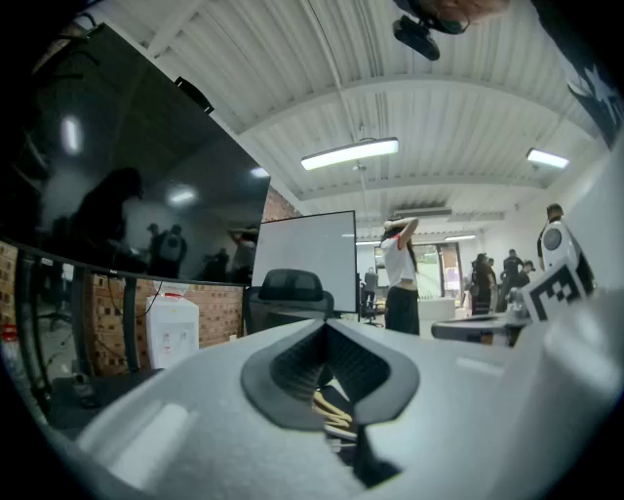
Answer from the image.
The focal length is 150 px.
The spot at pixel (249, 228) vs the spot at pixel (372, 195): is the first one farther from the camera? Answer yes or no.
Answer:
No
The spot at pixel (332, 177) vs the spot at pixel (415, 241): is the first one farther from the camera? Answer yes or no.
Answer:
No
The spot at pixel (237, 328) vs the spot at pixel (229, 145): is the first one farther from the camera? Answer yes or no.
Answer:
Yes
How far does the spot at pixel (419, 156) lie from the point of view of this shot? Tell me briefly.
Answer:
1.74 meters.
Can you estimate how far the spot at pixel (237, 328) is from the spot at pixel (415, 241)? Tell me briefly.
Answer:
The distance is about 5.68 meters.
